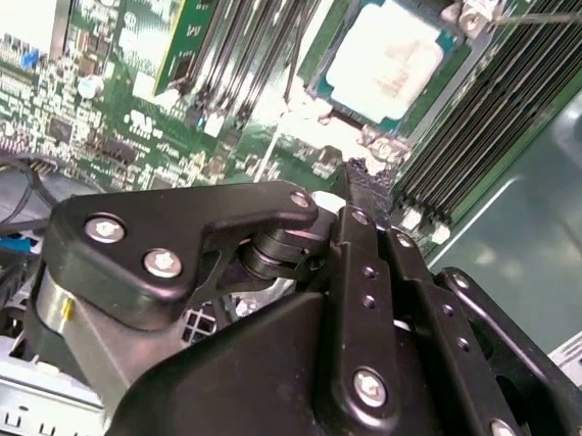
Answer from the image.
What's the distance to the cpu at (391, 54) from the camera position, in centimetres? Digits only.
18.1
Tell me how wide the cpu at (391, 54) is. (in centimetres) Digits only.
4.3
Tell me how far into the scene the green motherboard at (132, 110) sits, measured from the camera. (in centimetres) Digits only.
20.8
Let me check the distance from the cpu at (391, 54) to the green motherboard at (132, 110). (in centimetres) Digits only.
13.4
